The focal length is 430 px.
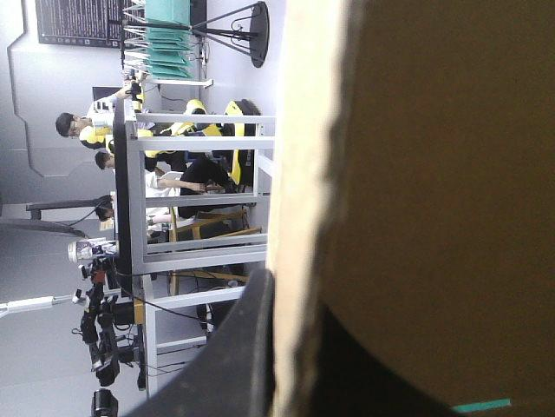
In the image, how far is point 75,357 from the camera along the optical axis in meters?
3.312

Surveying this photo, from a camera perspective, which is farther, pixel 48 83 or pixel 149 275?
pixel 48 83

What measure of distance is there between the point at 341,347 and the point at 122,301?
2.023 meters

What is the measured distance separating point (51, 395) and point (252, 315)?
142.68 inches

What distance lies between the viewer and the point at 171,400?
6.2 cm

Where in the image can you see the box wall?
(434, 174)

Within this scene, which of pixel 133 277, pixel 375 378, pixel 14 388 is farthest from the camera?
pixel 14 388

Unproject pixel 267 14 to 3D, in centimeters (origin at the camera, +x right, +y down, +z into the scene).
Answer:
(-4.9, -133.1, 332.1)

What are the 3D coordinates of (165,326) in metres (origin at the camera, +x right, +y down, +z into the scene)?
(-0.721, 0.924, 2.862)

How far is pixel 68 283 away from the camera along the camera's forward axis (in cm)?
404.4

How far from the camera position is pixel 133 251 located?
1814mm

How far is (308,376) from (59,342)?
12.879ft

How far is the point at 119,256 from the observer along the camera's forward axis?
1795 millimetres

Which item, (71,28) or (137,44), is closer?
(137,44)

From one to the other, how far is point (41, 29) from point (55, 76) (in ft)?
1.776

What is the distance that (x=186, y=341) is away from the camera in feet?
9.499

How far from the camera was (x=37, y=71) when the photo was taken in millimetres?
5121

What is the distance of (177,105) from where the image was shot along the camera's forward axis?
17.675 feet
